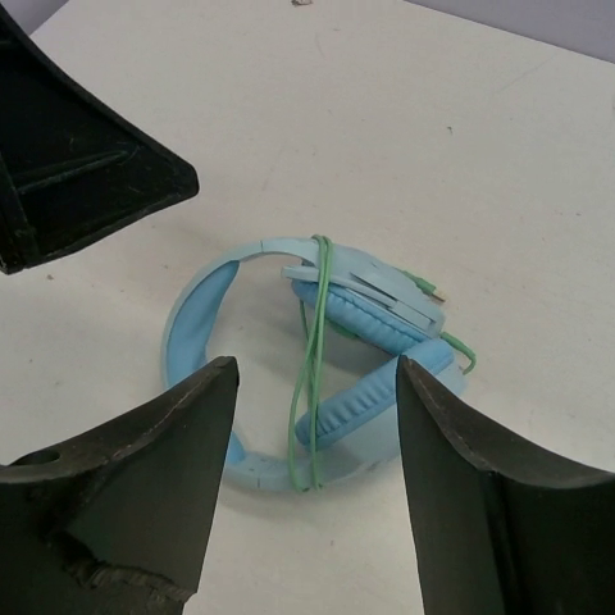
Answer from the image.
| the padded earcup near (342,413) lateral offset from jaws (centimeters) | 1 to the right |
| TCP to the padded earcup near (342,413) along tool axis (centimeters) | 6 |
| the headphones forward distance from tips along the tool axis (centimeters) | 14 |
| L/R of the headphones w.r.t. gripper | right |
